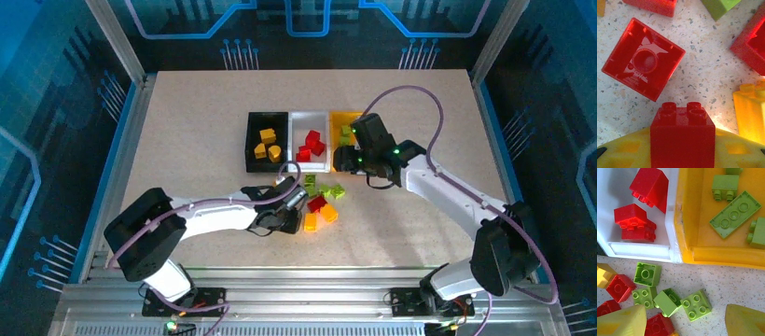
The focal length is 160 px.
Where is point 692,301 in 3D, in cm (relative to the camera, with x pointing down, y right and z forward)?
(6.6, 1.5, 21.0)

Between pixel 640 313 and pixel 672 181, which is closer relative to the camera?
pixel 640 313

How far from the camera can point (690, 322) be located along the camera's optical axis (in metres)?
0.23

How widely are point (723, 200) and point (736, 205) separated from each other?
0.83 inches

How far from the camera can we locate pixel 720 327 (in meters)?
0.21

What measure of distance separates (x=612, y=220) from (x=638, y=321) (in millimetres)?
192

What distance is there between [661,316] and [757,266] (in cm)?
14.1

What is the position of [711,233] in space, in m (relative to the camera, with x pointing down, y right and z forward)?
(-0.027, 0.043, 0.227)

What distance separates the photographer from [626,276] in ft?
0.88

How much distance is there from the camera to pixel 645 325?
0.300 feet

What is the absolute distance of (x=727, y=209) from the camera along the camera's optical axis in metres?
0.22

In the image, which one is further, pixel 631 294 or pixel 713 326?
pixel 631 294

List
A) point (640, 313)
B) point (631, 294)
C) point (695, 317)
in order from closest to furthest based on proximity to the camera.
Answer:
point (640, 313), point (695, 317), point (631, 294)

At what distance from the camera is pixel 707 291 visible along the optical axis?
0.22 metres

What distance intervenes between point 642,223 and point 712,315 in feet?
0.52

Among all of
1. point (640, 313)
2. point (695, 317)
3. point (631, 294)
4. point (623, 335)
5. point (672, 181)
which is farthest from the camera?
point (631, 294)

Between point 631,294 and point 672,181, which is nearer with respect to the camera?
point 672,181

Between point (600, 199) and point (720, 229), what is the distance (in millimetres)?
166

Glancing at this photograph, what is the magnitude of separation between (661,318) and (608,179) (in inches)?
8.12

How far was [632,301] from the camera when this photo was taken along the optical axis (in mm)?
258

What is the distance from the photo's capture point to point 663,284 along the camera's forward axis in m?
0.24

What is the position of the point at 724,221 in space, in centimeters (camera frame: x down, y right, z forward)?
(-4.1, 6.0, 21.7)

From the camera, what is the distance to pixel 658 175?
0.635 feet
